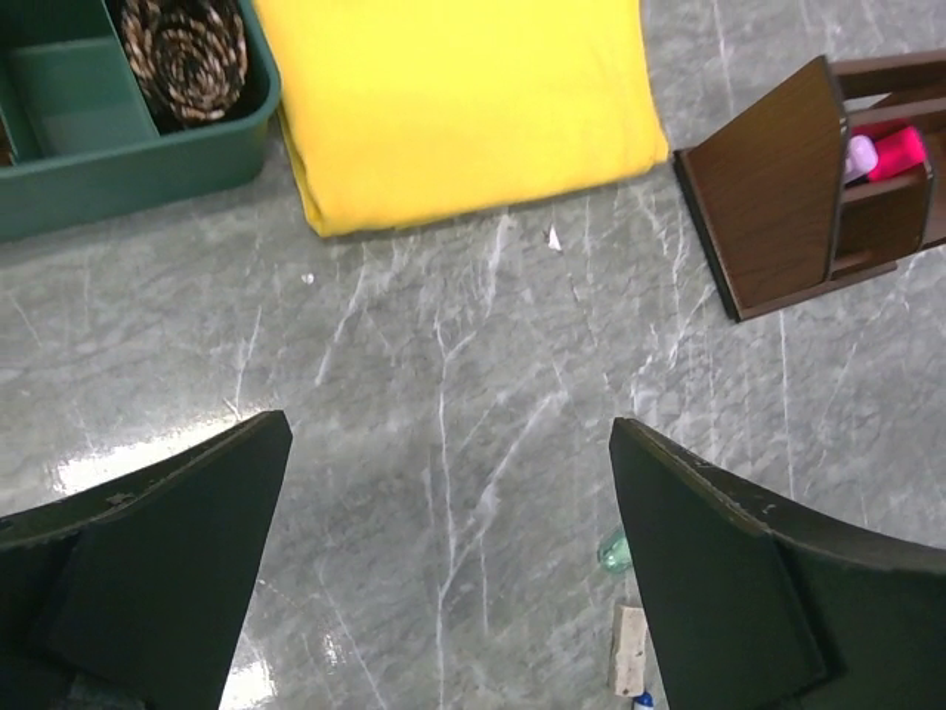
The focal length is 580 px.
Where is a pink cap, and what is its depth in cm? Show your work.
Location: (902, 151)
Endpoints: (885, 138), (901, 172)
Span in the image = √((901 − 885)² + (172 − 138)²) = 38 px
Actual span ≈ 2.6 cm
Distance from the camera = focal length × actual span ÷ span in the image = 580 × 2.6 ÷ 38 = 39.7 cm
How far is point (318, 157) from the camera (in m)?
0.338
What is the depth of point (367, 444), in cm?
35.4
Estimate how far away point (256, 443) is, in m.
0.128
